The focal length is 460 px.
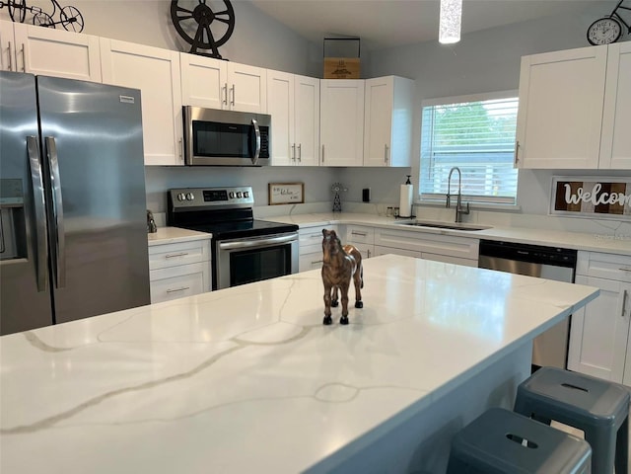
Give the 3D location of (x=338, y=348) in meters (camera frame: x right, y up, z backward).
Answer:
(0.06, -0.29, -1.19)

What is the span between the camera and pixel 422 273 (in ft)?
6.70

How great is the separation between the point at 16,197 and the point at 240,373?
1.73 metres

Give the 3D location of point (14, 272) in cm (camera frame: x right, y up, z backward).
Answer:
(-143, -17, -219)

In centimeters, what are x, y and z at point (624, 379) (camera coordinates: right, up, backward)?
(189, -87, -281)

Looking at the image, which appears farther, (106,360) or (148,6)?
(148,6)

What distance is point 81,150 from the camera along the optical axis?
2383 mm

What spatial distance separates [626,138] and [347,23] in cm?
243

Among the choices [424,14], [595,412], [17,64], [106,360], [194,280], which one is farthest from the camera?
[424,14]

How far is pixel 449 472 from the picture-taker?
1.32m

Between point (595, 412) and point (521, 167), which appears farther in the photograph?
point (521, 167)

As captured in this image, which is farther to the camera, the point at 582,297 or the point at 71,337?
the point at 582,297

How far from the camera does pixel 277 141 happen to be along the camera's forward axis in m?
4.00

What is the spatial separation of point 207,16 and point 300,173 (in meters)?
1.67

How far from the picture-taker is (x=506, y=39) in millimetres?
3773

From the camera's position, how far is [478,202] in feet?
13.4

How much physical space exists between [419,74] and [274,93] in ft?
4.73

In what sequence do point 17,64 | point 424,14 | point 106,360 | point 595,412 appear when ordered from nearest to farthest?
1. point 106,360
2. point 595,412
3. point 17,64
4. point 424,14

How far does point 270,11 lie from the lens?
4090mm

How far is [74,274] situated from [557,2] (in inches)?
145

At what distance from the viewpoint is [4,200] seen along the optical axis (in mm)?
2113

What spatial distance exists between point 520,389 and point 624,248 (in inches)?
63.6

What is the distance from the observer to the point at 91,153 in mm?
2428
